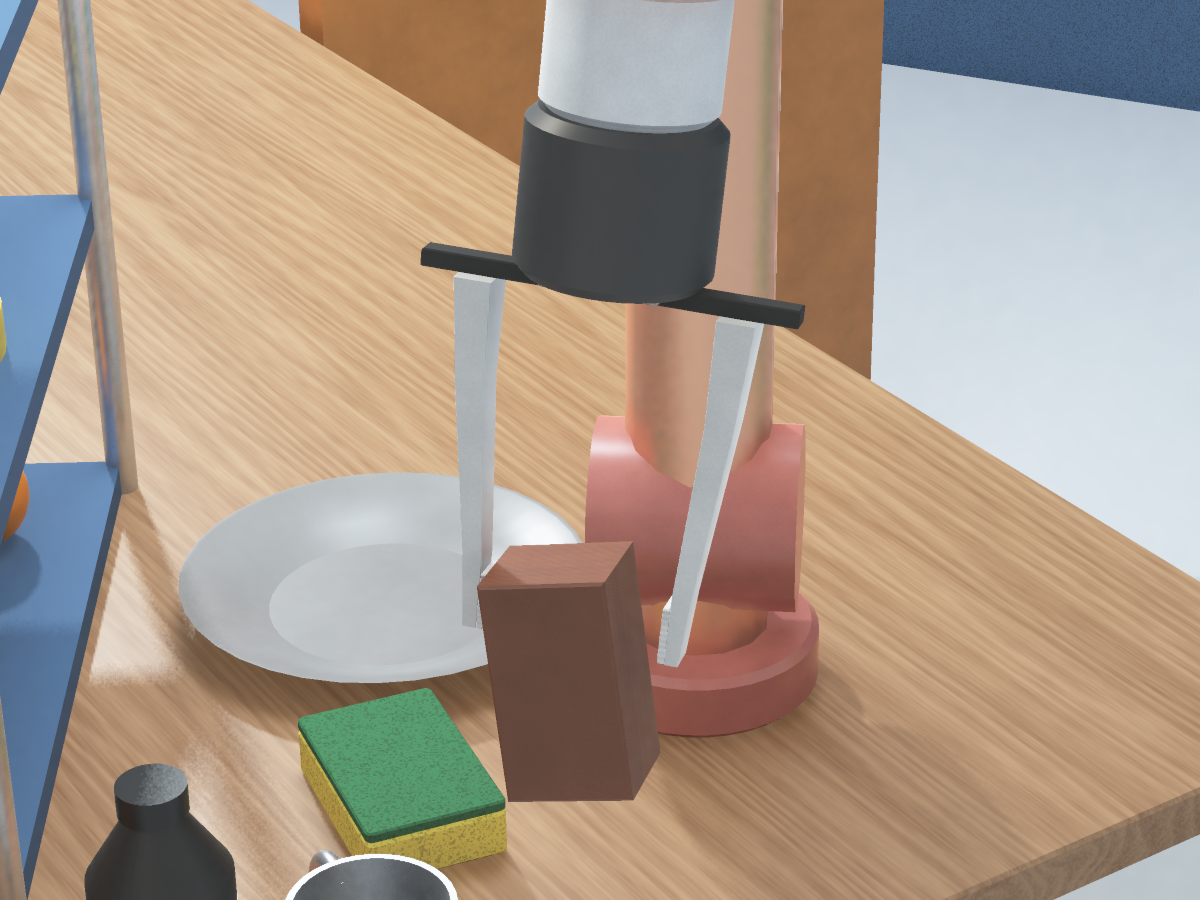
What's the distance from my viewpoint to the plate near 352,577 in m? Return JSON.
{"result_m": 1.63}
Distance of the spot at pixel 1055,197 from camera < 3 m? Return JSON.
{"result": false}
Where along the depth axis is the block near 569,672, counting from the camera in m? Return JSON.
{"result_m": 0.95}
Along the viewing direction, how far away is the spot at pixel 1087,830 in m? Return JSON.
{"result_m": 1.42}
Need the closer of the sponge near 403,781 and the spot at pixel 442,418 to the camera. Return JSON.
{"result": "sponge near 403,781"}
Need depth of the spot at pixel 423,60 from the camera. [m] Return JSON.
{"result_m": 2.46}
